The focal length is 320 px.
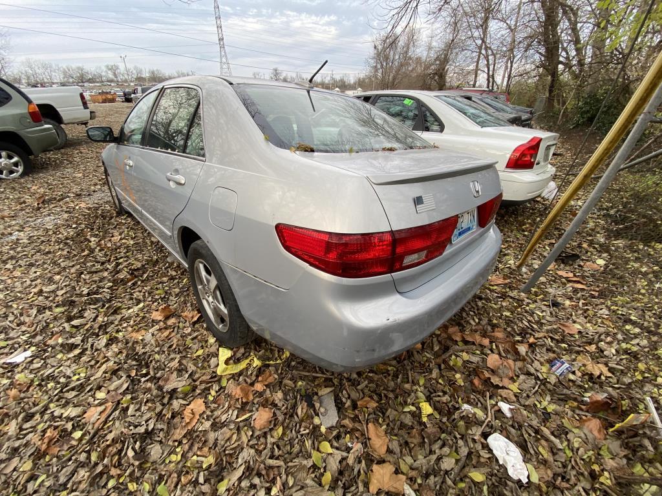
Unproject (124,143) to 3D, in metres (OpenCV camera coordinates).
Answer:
(-2.12, -1.07, 3.24)

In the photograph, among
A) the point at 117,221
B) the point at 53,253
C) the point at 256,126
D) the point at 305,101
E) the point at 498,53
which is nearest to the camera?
the point at 256,126

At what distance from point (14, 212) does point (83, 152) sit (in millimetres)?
4779

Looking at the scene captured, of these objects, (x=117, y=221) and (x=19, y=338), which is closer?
(x=19, y=338)

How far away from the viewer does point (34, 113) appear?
6.17 m

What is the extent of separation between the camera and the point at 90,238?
386 centimetres

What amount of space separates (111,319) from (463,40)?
1618cm

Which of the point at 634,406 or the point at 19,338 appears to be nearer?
the point at 634,406

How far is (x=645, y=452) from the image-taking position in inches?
63.6

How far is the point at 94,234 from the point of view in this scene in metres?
3.96

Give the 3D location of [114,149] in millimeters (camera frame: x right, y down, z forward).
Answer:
(-2462, -1119, 3580)

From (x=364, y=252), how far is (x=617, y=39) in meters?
3.59

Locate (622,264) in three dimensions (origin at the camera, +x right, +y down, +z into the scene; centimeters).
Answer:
(298, 17, 322)

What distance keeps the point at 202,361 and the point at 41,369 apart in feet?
3.48

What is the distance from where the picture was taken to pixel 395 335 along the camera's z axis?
142 cm

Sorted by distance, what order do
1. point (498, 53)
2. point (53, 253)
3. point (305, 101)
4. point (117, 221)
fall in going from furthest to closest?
1. point (498, 53)
2. point (117, 221)
3. point (53, 253)
4. point (305, 101)

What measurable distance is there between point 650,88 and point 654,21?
5.86ft

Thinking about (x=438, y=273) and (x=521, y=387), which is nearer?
(x=438, y=273)

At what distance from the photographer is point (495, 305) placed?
2.75 meters

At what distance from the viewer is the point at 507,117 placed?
6.37 meters

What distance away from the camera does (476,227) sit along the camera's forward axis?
75.4 inches

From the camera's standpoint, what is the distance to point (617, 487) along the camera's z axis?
1497 mm

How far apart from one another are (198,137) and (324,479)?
211 centimetres
